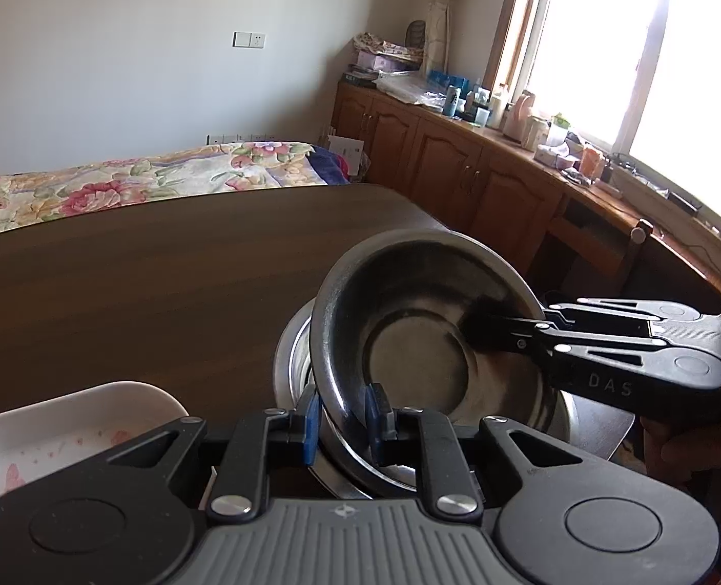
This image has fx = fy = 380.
### Please tell me the depth of the point at [177, 17] as seen from the camera. Measure in meters. Digits only.
1.36

### Please tell me the depth of the point at [211, 257] as seen from the camera. Measure in meters. Digits only.
0.34

### Please tell me the depth of the point at [96, 319] as seen from the camera. Measure in meters. Digits only.
0.24

### Please tell me the depth of the point at [461, 265] as seen from the camera. Measure in meters. Digits only.
0.21

### Please tell me the depth of the point at [595, 129] as seen from the camera. Measure in meters. Digits only.
1.39

### Please tell me the depth of the point at [249, 136] as seen from the camera. Measure in meters. Digits only.
2.00

### What's the distance to the point at [481, 155] from the camera position (meters)? Digits only.
1.38

### Distance, the point at [481, 155] to the point at [461, 265] (meters)? Digits only.
1.35

